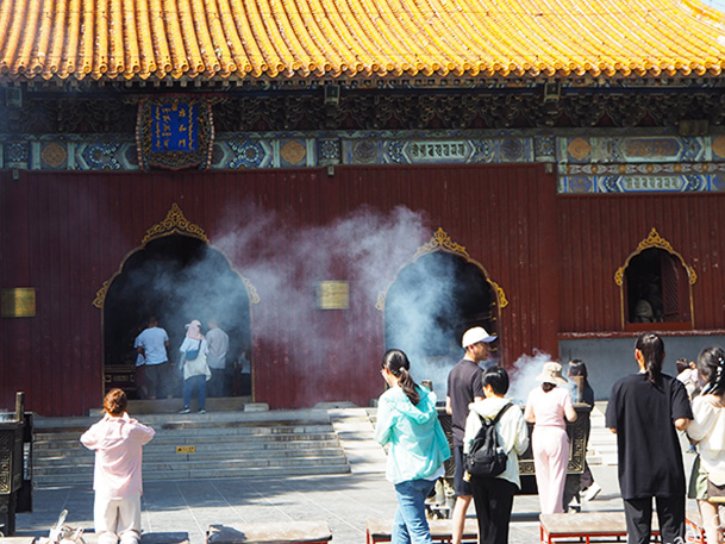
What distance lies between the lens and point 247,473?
42.4 ft

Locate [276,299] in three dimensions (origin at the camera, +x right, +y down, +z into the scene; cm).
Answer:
(-121, 39, 1563)

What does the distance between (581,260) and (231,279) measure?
5739 mm

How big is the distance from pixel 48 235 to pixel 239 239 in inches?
103

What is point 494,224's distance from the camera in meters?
16.0

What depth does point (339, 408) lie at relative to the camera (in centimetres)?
1544

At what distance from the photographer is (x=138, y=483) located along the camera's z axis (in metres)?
7.63

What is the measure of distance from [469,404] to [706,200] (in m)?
10.5

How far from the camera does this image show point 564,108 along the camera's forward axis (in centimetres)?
1590

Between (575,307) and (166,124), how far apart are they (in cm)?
637

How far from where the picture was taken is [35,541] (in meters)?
7.61

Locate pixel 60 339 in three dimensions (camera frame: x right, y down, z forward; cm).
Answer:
(-417, 94, 1529)

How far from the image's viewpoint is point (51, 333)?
15.3 metres

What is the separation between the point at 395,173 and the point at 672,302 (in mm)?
4647

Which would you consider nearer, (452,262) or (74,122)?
(74,122)

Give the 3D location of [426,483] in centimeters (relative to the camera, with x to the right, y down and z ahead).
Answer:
(37, 121, 633)

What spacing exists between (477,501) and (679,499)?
1186 millimetres

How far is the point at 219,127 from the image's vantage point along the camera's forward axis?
15.7 m

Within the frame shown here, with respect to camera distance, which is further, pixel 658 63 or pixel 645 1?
pixel 645 1

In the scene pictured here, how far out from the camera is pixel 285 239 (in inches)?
618

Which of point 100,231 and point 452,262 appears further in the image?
point 452,262
